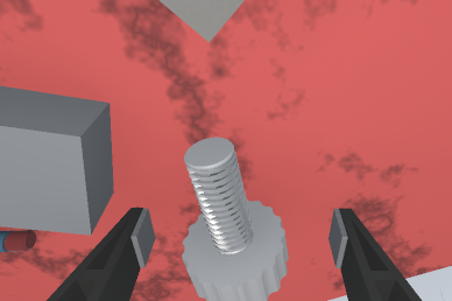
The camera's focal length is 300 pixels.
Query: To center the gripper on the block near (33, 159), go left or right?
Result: Left
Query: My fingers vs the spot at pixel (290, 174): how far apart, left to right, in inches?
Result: Right: 0.8 in
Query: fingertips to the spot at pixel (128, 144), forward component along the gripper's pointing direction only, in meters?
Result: About 0.007 m
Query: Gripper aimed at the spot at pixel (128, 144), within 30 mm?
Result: No
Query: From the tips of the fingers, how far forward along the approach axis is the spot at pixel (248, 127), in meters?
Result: About 0.009 m
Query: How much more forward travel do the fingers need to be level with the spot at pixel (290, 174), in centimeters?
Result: About 1.0 cm
